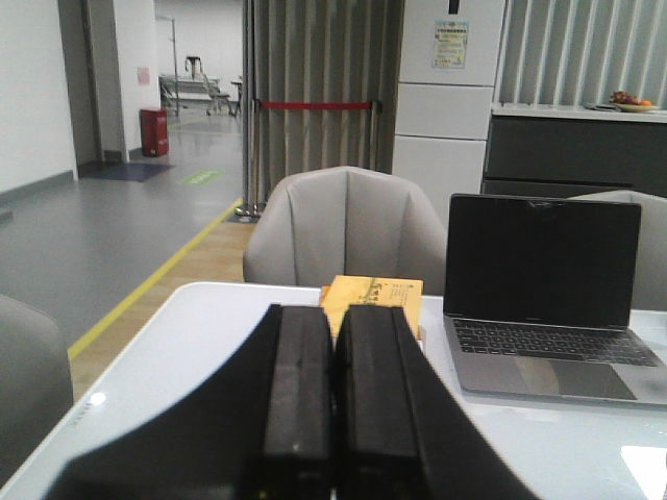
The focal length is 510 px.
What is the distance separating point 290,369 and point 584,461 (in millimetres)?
592

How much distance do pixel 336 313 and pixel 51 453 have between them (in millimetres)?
375

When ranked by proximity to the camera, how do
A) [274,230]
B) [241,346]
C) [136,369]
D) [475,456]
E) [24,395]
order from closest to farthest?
[475,456] → [241,346] → [136,369] → [24,395] → [274,230]

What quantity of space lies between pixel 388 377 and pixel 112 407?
620mm

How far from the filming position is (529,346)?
772 mm

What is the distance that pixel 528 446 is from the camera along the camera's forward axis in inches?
22.88

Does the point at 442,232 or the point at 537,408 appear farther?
the point at 442,232

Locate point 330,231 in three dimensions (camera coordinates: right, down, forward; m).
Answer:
(-0.008, 0.012, 1.222)

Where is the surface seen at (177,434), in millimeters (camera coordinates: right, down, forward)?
(-21, 28, 69)

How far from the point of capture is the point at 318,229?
3.980ft

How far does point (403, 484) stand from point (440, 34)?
10.966ft

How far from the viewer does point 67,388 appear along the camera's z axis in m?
0.799

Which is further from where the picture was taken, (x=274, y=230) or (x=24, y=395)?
(x=274, y=230)

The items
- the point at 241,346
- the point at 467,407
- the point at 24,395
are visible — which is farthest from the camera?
the point at 24,395

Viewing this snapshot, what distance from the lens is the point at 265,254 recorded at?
1.127 metres

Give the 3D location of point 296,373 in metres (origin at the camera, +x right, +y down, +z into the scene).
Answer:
(-0.007, 0.025, 0.089)

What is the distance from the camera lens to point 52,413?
30.35 inches

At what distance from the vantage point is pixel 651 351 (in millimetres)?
772

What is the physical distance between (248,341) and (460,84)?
10.910 feet

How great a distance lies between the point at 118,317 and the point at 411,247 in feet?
5.668

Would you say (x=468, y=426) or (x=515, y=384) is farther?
(x=515, y=384)

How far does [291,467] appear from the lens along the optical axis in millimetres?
70

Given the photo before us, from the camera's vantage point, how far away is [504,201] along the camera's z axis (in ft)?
2.720
